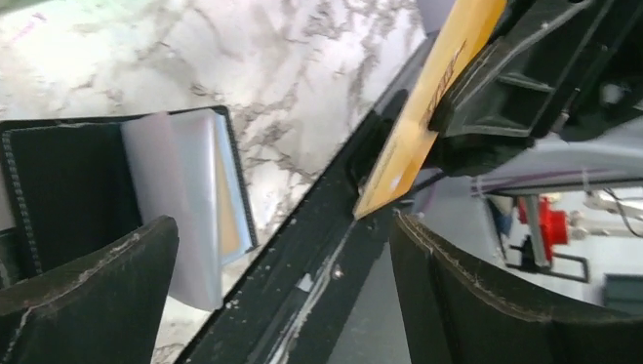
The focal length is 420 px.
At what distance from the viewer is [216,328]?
277 millimetres

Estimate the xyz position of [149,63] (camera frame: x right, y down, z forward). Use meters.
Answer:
(-0.103, -0.071, 0.248)

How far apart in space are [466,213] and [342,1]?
1.498 ft

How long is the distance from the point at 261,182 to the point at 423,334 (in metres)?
0.223

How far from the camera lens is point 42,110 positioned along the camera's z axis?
0.196m

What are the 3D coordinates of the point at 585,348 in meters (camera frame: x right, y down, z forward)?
(0.032, 0.020, 0.052)

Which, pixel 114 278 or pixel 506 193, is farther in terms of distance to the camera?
pixel 506 193

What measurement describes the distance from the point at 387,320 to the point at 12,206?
397mm

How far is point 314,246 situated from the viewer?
374 mm

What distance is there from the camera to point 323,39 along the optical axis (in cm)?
41.4

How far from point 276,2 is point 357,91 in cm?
14.5

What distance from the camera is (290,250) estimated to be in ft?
1.136

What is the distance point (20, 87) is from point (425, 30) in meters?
0.620

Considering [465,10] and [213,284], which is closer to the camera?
[465,10]

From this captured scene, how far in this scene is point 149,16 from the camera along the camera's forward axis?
0.820 ft

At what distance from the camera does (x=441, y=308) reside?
102 millimetres

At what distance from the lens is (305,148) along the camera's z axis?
37.6 cm

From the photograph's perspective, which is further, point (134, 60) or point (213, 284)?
point (134, 60)

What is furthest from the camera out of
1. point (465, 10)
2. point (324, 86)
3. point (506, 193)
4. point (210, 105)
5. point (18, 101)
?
point (506, 193)

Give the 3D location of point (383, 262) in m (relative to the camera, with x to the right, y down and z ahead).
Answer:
(0.069, 0.090, 0.476)

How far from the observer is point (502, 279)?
9.0cm

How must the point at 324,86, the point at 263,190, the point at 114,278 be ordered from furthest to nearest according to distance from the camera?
the point at 324,86
the point at 263,190
the point at 114,278

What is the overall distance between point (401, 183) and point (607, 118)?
0.210 meters
